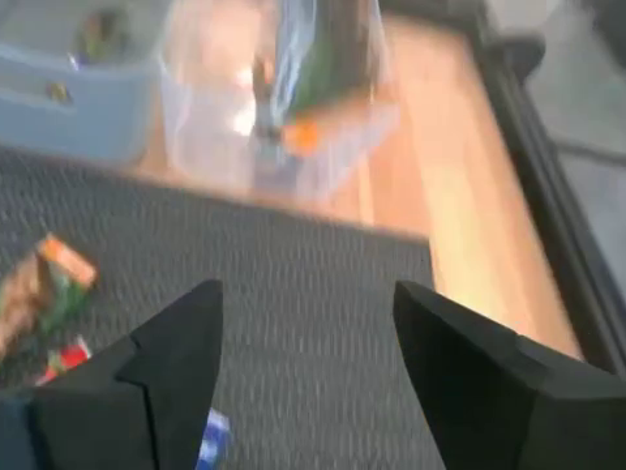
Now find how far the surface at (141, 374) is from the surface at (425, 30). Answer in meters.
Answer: Just about 0.515 m.
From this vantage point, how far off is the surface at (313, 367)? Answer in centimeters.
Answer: Roughly 23.7 cm.
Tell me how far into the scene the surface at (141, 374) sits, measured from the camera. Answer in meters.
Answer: Depth: 0.059 m.
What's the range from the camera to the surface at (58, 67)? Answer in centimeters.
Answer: Its depth is about 18.8 cm.
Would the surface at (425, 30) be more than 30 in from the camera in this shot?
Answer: No.
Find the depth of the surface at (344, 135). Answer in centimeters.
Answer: I'd say 25.3 cm.
